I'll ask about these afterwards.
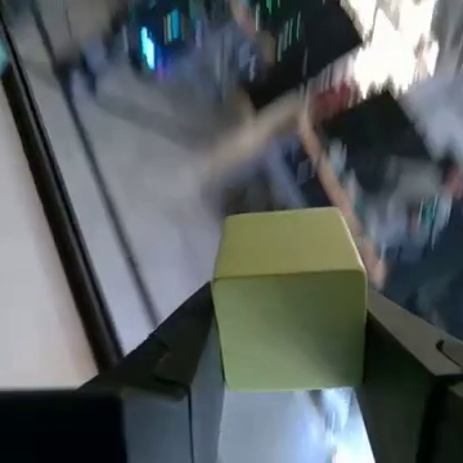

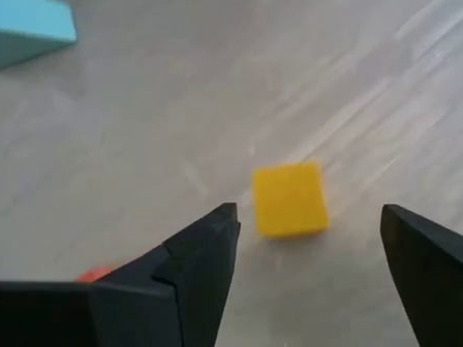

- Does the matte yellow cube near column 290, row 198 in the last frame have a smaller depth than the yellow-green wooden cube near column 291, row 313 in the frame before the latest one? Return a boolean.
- False
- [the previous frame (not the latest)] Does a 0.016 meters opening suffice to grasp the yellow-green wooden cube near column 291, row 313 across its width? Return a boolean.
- False
